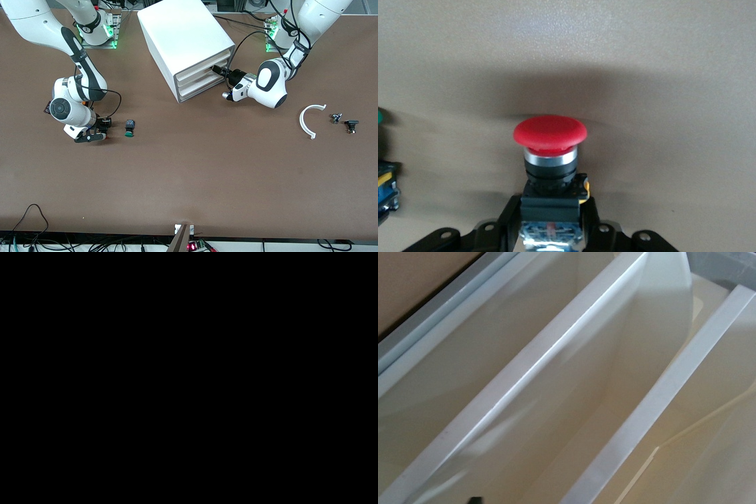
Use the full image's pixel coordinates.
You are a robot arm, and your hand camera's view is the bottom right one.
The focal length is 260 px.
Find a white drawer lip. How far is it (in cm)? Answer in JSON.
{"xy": [629, 435], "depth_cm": 13.2}
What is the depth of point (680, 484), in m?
0.247
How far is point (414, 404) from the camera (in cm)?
18.5
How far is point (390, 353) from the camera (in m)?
0.161
